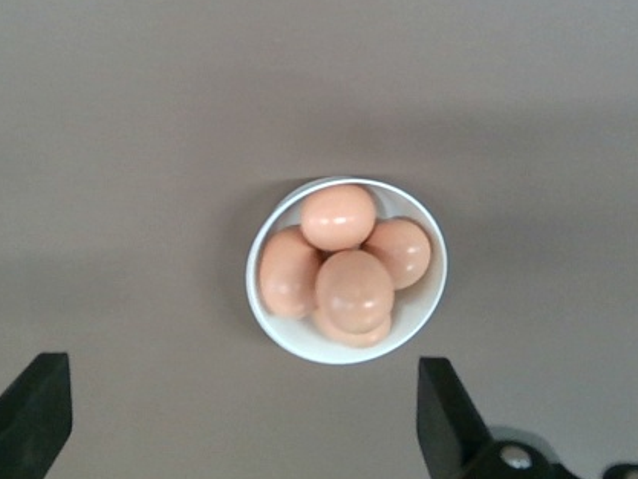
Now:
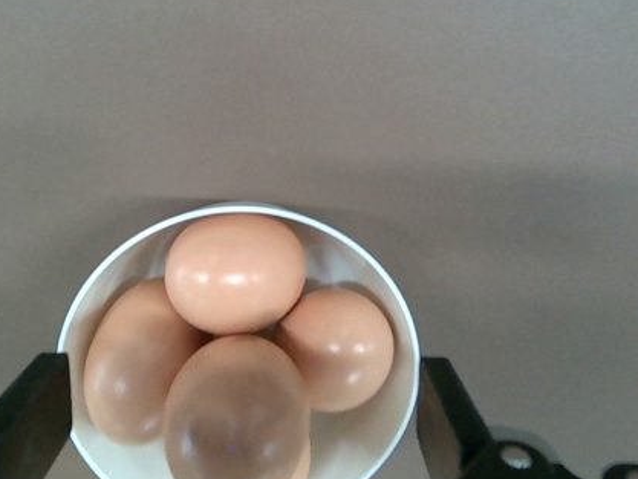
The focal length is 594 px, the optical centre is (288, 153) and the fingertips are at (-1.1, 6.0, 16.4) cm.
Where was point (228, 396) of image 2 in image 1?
[351, 278]
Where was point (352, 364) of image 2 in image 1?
[408, 260]
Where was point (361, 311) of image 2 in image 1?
[409, 230]
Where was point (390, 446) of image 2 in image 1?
[434, 302]
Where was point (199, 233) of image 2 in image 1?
[316, 199]
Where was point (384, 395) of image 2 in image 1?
[428, 275]
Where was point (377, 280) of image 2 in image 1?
[416, 213]
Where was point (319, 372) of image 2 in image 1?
[391, 265]
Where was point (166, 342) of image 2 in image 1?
[305, 260]
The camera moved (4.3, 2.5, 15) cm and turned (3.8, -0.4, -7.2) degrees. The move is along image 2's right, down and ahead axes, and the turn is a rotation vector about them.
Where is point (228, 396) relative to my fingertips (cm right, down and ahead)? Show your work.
In image 1: (351, 278)
Lens distortion: small
With the camera's turn undone = (351, 278) rotated by (-3.8, 0.4, 7.2) degrees = (337, 327)
Disparity in x = 337 - 228 = 109 px
Pixels from centre = 337 - 288 = 49 px
Depth = (focal length * move right - pixels from centre * move ahead) / disparity = (594 * 4.3 - 49 * 15) / 109 = (2554.2 - 735) / 109 = 1819.2 / 109 = 16.7 cm
Right of the camera = (x - centre x) * depth / focal length = (228 - 288) * 16.7 / 594 = -1.7 cm
Down from the camera = (y - centre y) * depth / focal length = (396 - 153) * 16.7 / 594 = 6.8 cm
Offset = (right, down, depth) - fingertips = (-1.7, 6.8, 16.7) - (-1.1, 6.0, 16.4) = (-0.6, 0.8, 0.3) cm
Between the fingers? yes
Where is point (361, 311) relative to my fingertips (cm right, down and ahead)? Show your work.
In image 1: (409, 230)
Lens distortion: small
With the camera's turn undone = (409, 230) rotated by (-3.8, 0.4, 7.2) degrees = (402, 286)
Disparity in x = 402 - 361 = 41 px
Pixels from centre = 402 - 288 = 114 px
Depth = (focal length * move right - pixels from centre * move ahead) / disparity = (594 * 4.3 - 114 * 15) / 41 = (2554.2 - 1710) / 41 = 844.2 / 41 = 20.6 cm
Right of the camera = (x - centre x) * depth / focal length = (361 - 288) * 20.6 / 594 = 2.5 cm
Down from the camera = (y - centre y) * depth / focal length = (311 - 153) * 20.6 / 594 = 5.5 cm
Offset = (right, down, depth) - fingertips = (2.5, 5.5, 20.6) - (-1.1, 6.0, 16.4) = (3.6, -0.5, 4.2) cm
Between the fingers? no
